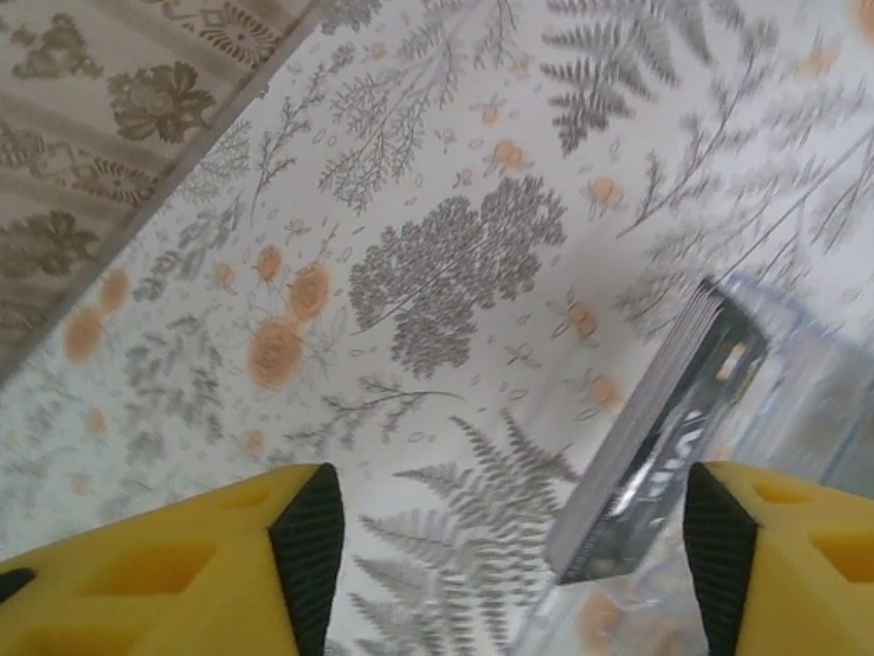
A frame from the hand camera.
Looking down the gripper's axis, how far ahead of the tips is the grey VIP credit card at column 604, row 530 (cm)?

5.8 cm.

Is the arm lined up on the grey VIP credit card, give or take 4.1 cm?

No.

